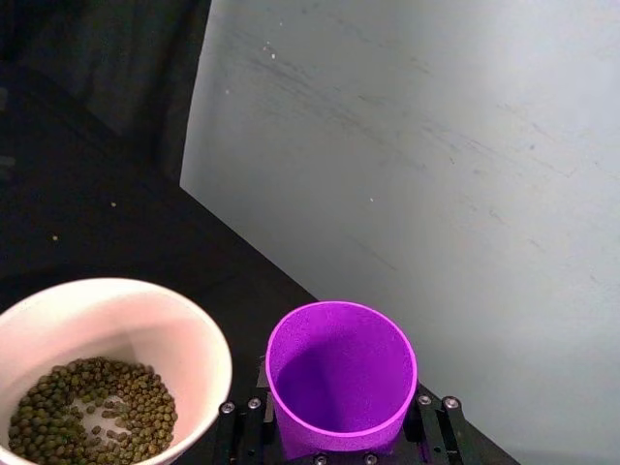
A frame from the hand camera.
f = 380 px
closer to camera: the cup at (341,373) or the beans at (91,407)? cup
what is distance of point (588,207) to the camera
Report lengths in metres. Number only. 0.546
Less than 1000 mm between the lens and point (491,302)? Yes.
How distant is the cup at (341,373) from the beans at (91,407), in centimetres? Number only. 18.5
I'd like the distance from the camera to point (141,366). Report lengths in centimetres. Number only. 28.5
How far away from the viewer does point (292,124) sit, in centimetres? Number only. 77.6
